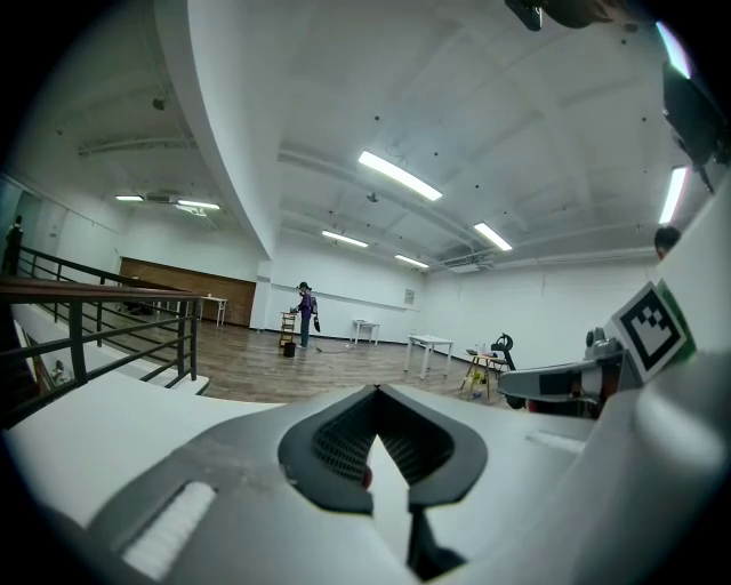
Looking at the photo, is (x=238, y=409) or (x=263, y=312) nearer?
(x=238, y=409)

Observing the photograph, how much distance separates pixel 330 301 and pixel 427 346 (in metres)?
3.429

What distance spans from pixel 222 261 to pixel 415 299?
21.773ft

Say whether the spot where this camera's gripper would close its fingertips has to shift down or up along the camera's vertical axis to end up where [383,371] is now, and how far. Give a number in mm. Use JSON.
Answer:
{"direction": "down", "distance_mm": 1334}

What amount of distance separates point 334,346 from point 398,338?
2726 mm

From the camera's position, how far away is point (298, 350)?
3.580 meters

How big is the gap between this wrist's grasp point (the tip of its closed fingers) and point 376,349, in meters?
5.209

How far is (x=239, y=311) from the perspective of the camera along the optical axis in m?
4.309

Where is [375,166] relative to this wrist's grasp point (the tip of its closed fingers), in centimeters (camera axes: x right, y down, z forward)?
(3.4, -159.9, 159.1)

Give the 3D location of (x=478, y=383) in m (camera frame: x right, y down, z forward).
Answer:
(1.593, 1.254, 2.200)

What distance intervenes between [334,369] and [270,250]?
328.2cm

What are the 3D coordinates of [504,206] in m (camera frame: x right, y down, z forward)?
(2.689, -1.902, 2.735)

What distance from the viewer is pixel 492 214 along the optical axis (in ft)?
10.084

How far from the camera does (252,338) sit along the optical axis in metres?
3.578

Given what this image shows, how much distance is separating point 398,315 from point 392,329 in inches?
21.79

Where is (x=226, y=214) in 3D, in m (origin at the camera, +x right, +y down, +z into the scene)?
(-3.976, -2.354, 3.628)

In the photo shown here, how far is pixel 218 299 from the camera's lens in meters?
3.776

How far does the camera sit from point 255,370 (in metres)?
2.068

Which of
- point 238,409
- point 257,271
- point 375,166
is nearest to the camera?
point 238,409

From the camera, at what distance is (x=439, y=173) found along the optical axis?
2.429 m

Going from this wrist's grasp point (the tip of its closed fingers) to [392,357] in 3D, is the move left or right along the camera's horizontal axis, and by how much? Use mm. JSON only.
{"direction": "right", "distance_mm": 543}

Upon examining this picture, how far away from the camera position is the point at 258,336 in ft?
12.723

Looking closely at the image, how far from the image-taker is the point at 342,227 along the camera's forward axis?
413.4cm

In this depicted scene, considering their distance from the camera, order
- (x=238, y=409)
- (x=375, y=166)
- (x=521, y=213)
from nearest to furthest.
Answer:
1. (x=238, y=409)
2. (x=375, y=166)
3. (x=521, y=213)

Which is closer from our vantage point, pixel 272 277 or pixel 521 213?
pixel 521 213

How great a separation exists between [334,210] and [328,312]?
3.010 m

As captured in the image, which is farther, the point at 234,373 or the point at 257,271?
the point at 257,271
